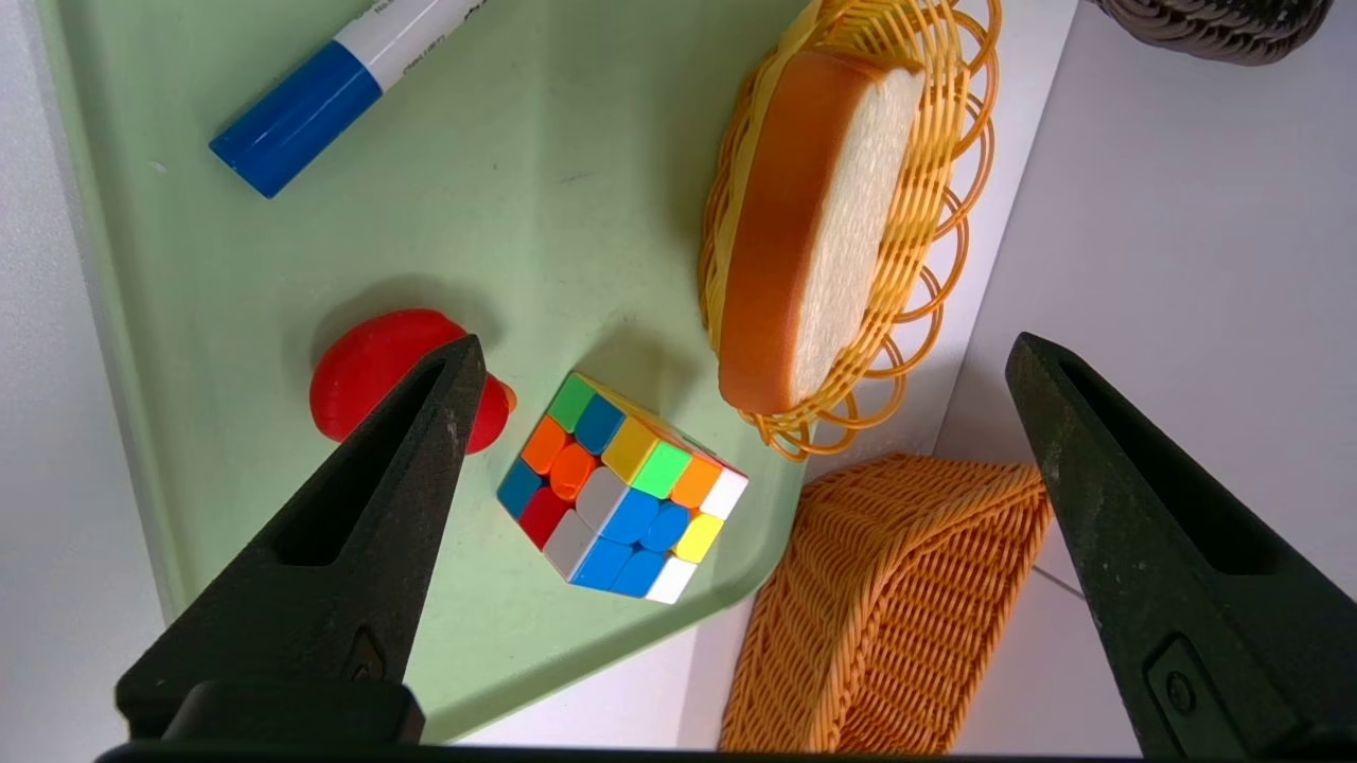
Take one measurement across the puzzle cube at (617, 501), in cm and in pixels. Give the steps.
True size ≈ 7.7 cm
Endpoints: (525, 445), (705, 555)
Apparent size = √((705 - 525)² + (555 - 445)²) = 211 px
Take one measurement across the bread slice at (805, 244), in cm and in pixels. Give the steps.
True size ≈ 9.3 cm
Endpoints: (763, 412), (854, 56)
Apparent size = √((854 - 763)² + (412 - 56)²) = 367 px
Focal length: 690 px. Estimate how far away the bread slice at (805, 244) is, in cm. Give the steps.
Depth = focal length × true size / apparent size = 690 × 9.3 / 367 = 17.5 cm
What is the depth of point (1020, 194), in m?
0.41
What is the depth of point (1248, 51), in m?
0.27
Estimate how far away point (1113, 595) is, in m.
0.09
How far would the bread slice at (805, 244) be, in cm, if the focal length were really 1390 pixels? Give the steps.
Depth = focal length × true size / apparent size = 1390 × 9.3 / 367 = 35.2 cm
